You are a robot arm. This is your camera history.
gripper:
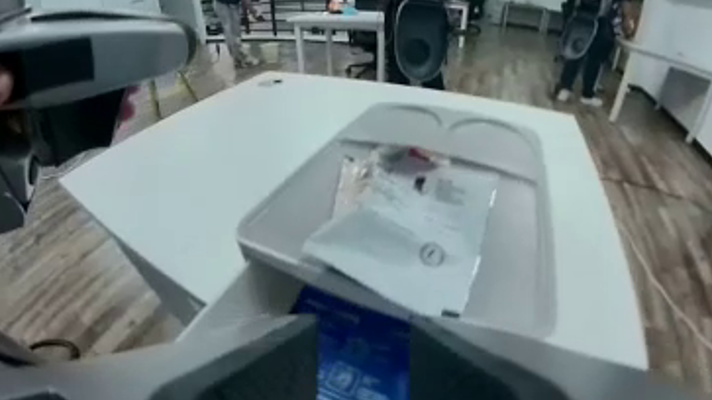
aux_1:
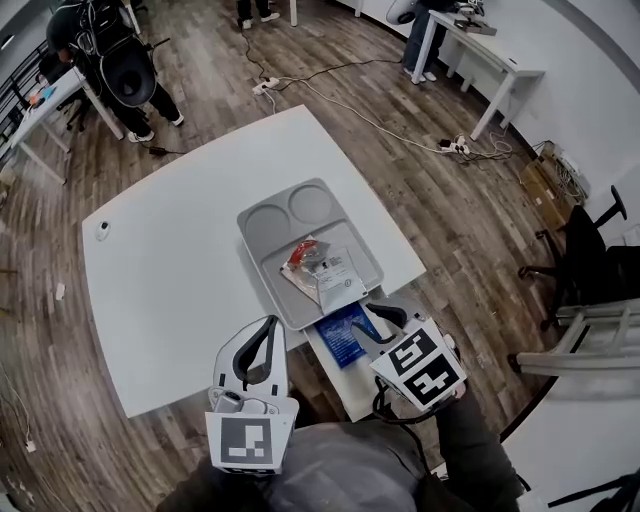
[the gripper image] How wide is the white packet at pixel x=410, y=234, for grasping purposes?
Approx. 8.7 cm.
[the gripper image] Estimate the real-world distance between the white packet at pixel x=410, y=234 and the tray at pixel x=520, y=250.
Approx. 7.1 cm.
